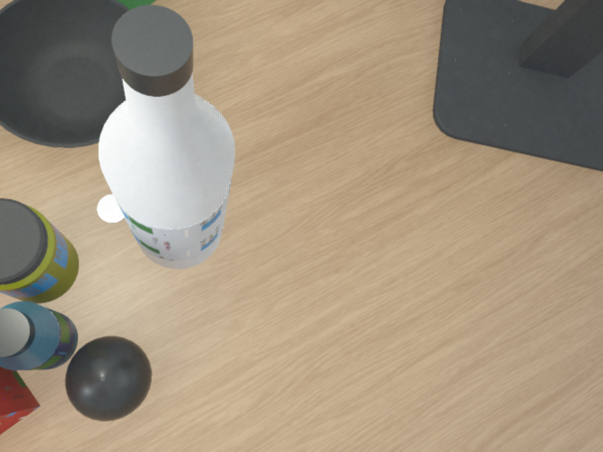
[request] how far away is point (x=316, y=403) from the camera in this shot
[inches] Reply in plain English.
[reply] Approximately 19.3 in.
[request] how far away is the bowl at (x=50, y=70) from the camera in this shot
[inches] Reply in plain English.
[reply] Approximately 20.3 in.
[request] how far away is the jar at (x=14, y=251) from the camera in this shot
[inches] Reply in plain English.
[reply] Approximately 14.6 in.
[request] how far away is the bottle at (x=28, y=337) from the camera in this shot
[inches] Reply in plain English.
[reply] Approximately 14.3 in.
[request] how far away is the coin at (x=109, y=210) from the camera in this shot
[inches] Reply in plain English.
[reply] Approximately 19.6 in.
